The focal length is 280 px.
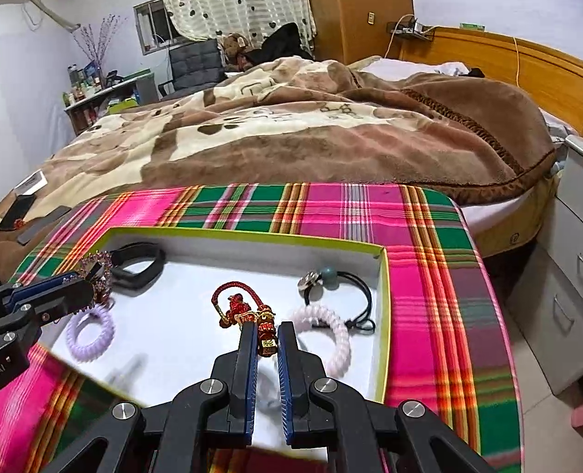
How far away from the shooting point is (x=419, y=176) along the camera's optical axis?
0.484 metres

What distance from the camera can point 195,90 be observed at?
1.912 m

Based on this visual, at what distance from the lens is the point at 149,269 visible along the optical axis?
0.239m

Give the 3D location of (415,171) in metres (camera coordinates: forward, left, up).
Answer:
(0.488, -0.233, 0.124)

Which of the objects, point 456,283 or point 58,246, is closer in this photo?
point 456,283

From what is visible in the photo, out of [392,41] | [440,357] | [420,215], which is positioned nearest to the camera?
[440,357]

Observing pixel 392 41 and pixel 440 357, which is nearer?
pixel 440 357

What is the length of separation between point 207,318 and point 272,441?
0.109 m

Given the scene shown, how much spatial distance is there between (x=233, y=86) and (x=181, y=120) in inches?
16.82

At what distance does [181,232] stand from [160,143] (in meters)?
0.614

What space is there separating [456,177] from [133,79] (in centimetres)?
236.4

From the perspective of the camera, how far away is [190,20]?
1811 millimetres

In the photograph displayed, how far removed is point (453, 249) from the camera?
247 mm

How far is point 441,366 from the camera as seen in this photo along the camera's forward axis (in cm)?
16.0

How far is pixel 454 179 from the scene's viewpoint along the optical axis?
496mm

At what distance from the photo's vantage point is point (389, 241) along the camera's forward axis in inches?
10.30

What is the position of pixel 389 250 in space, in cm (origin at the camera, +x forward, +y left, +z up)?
(25.3, -9.1, -1.2)

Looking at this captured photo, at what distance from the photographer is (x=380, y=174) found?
1.592 ft

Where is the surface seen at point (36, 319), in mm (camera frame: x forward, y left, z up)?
(101, 137, -42)

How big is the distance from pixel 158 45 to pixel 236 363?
9.428ft

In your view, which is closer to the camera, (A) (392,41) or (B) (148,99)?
(A) (392,41)

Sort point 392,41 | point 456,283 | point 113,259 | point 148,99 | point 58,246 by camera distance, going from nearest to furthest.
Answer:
point 456,283
point 113,259
point 58,246
point 392,41
point 148,99

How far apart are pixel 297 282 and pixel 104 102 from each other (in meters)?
2.595
